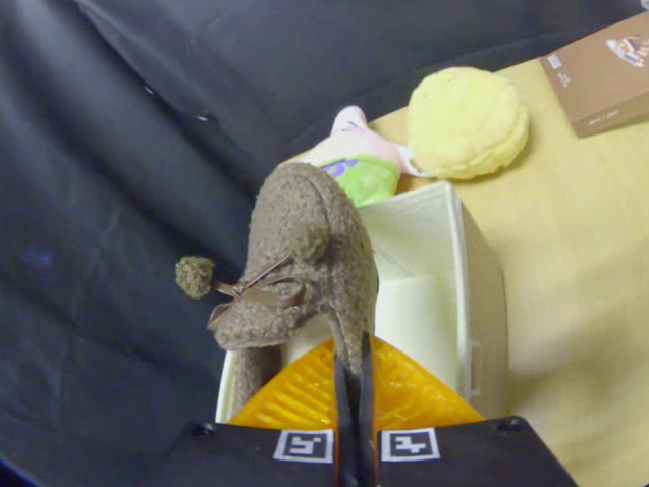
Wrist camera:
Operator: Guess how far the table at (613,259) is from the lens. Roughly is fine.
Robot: Roughly 245 mm
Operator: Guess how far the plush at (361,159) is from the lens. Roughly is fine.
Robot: Roughly 403 mm
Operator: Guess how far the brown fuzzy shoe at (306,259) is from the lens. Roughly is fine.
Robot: Roughly 141 mm
